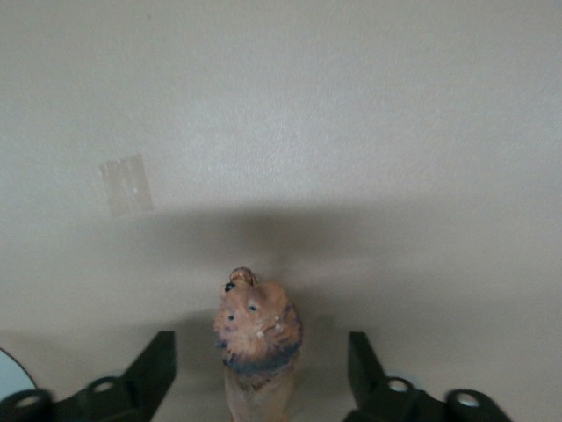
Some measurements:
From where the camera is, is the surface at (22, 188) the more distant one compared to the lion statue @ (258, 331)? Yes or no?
Yes
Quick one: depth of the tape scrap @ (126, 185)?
Approximately 17.7 centimeters
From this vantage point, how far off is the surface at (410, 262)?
Approximately 18.3 centimeters
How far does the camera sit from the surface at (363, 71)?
Approximately 17.4 centimeters
